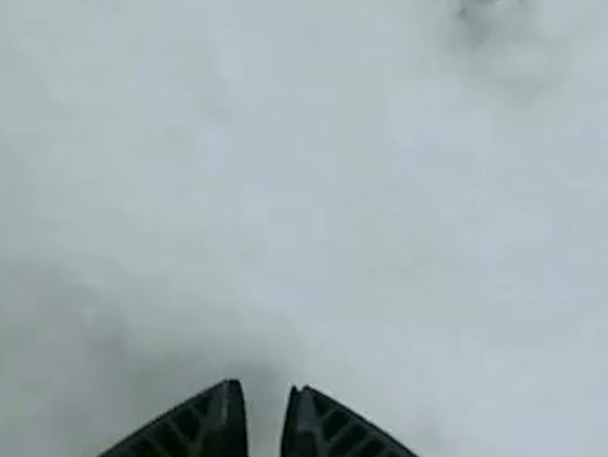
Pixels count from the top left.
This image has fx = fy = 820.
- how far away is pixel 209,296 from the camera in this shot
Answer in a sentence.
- In camera coordinates, pixel 209,296 has a depth of 12.6 centimetres.
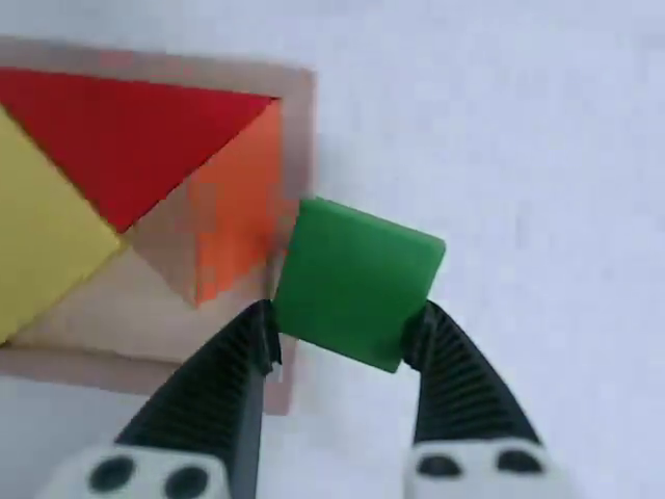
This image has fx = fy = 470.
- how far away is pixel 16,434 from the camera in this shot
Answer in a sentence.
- In camera coordinates, pixel 16,434 has a depth of 20.0 centimetres.
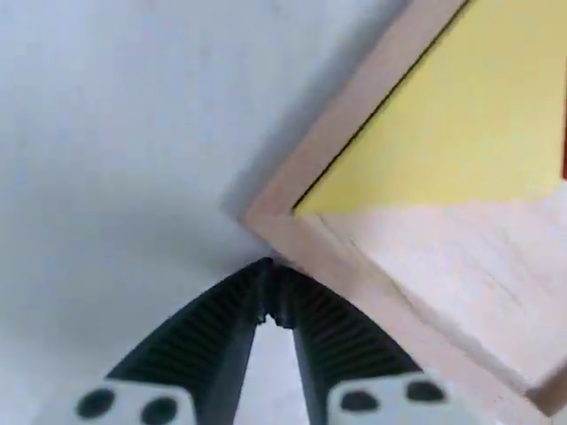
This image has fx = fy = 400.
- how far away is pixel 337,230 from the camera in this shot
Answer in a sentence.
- In camera coordinates, pixel 337,230 has a depth of 12.8 centimetres.
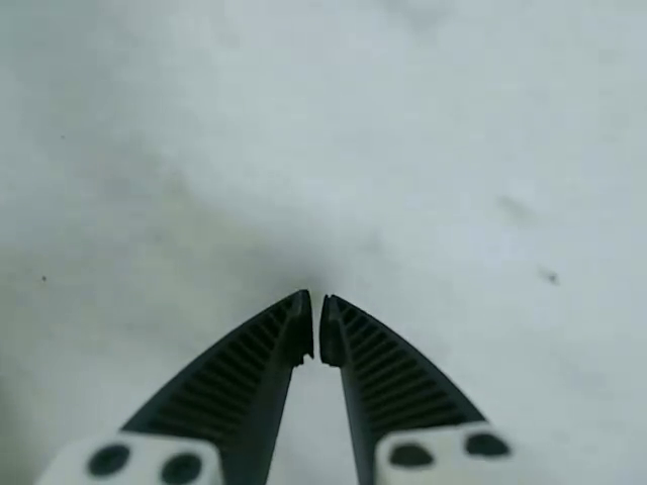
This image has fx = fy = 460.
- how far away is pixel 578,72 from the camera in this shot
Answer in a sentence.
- In camera coordinates, pixel 578,72 has a depth of 10.1 centimetres.
